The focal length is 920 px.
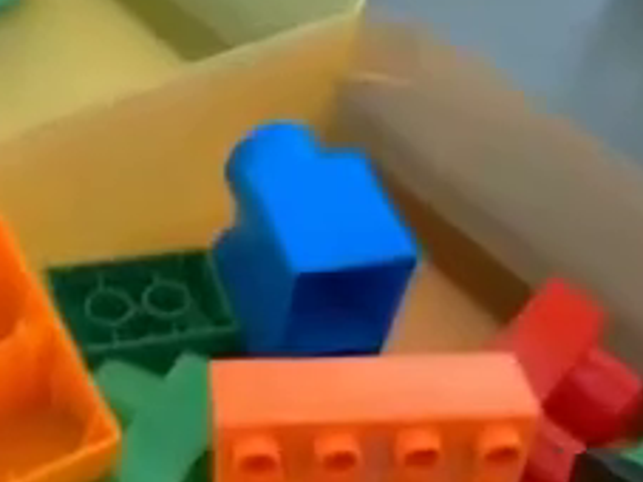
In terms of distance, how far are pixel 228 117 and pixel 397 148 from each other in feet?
0.20

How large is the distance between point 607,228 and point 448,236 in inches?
2.06

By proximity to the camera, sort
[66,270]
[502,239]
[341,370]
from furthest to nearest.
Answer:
[502,239] → [66,270] → [341,370]

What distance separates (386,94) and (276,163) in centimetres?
7.4

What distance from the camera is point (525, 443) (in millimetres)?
189

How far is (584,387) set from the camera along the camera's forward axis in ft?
0.83

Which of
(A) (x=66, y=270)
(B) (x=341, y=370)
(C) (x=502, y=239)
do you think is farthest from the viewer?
(C) (x=502, y=239)

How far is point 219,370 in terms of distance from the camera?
0.620 ft

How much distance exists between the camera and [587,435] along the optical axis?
0.25m

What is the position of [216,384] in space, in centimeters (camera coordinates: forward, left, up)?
(18.6, 2.2, -2.9)

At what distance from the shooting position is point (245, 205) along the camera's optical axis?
0.777 feet

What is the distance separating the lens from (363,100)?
0.986ft

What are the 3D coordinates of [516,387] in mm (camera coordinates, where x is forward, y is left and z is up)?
(192, -38, -30)

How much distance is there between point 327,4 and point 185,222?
0.09 metres

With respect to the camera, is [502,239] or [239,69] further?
[502,239]

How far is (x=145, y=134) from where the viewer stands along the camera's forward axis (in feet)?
0.82

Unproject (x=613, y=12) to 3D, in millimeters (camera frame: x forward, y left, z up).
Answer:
(2331, -657, 521)

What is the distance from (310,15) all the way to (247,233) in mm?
107

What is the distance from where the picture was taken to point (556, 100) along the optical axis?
202.6cm

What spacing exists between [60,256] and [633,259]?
0.509 ft

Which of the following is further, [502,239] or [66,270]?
[502,239]

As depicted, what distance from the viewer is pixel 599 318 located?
0.867 ft
